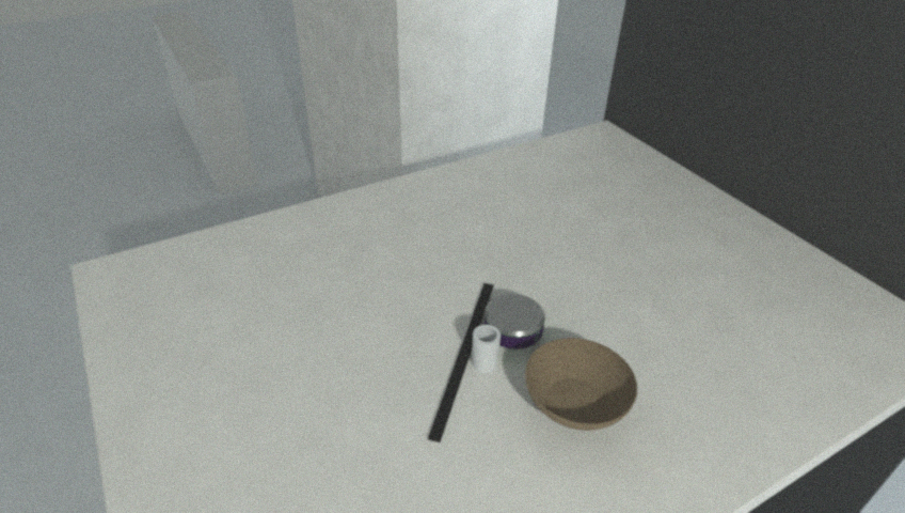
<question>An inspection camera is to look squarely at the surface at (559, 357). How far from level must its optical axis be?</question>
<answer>Roughly 37°</answer>
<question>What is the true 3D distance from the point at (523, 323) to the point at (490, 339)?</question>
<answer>Roughly 2 in</answer>
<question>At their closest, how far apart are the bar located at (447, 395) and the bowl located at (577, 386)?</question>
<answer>Roughly 4 in</answer>
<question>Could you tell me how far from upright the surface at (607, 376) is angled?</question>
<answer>Roughly 43°</answer>
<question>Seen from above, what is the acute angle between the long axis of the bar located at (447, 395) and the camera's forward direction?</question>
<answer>Roughly 15°</answer>
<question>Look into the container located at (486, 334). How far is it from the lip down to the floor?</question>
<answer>Roughly 2 in</answer>
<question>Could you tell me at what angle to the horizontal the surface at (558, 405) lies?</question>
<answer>Roughly 0°</answer>
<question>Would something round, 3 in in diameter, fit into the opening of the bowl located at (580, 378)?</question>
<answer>Yes</answer>
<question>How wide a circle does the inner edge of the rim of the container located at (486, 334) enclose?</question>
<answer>Roughly 1 in</answer>
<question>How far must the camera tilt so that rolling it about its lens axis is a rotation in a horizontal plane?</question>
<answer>Roughly 51°</answer>
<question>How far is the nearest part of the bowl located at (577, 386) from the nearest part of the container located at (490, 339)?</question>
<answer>Roughly 2 in</answer>
